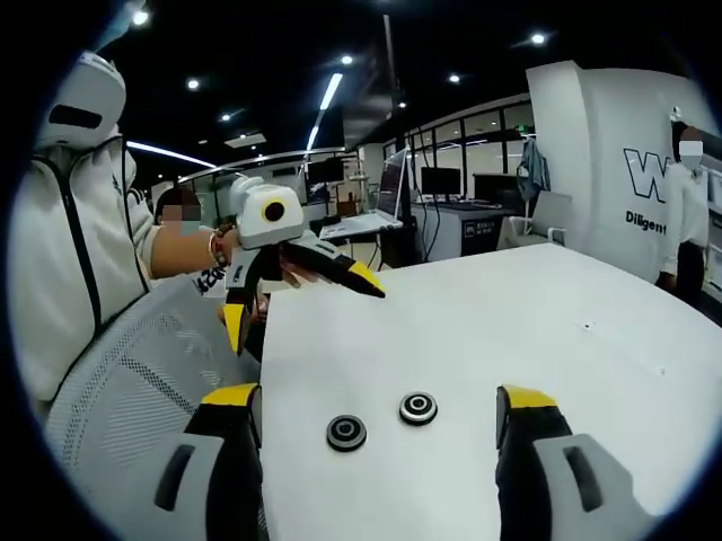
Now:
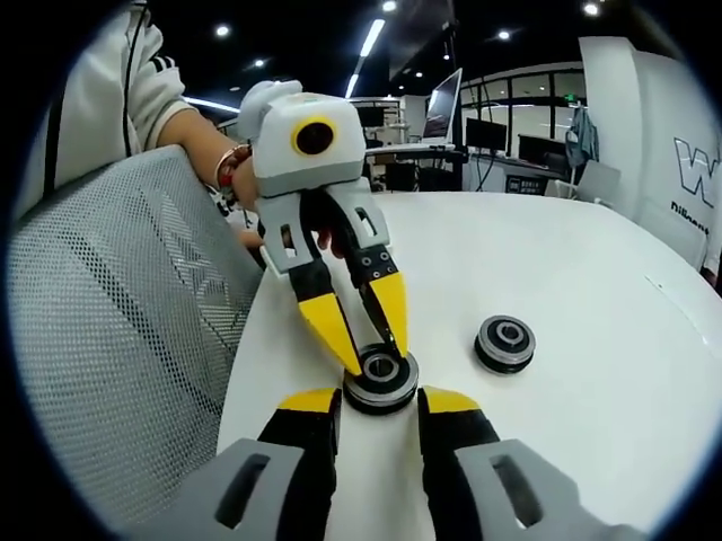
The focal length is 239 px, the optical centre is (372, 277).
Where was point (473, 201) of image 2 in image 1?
[417, 276]
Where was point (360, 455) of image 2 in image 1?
[338, 470]
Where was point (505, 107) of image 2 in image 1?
[459, 147]
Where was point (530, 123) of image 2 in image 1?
[485, 155]
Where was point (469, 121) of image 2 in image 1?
[424, 170]
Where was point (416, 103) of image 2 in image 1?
[375, 151]
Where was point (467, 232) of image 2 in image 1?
[406, 317]
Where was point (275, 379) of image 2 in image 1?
[286, 437]
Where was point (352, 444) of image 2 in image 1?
[333, 465]
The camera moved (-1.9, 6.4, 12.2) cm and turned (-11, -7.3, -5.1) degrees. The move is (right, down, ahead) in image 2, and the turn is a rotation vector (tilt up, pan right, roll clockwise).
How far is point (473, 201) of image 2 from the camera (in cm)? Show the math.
Match in image 1: (417, 276)
Lens distortion: too large to triangulate
Depth ~ 48.2 cm
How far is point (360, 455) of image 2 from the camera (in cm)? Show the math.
Match in image 1: (338, 470)
Lens distortion: too large to triangulate
Depth ~ 9.7 cm
